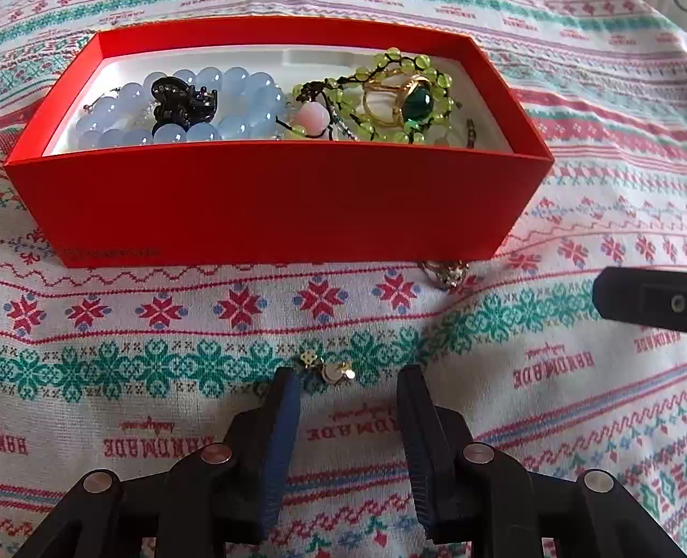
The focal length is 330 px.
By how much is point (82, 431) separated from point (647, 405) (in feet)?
0.72

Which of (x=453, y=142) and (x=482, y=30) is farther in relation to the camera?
(x=482, y=30)

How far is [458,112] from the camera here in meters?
0.15

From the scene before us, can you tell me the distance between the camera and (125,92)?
0.13m

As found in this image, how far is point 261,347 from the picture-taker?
12.6 cm

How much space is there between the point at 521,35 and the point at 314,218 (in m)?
0.32

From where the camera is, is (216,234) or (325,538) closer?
(325,538)

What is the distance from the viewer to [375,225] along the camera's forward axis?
0.430 ft

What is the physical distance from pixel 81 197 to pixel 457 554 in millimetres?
161

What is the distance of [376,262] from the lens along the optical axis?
0.497ft

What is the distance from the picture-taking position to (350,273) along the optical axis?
0.15 meters

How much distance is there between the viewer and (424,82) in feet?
0.44

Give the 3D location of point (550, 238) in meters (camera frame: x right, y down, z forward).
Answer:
(0.096, -0.019, 0.166)

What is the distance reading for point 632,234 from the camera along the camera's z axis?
0.17 meters

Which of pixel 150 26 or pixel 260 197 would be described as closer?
pixel 260 197

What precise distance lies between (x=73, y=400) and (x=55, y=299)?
0.04m

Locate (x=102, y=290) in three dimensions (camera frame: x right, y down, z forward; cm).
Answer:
(-9.1, 0.5, 13.0)
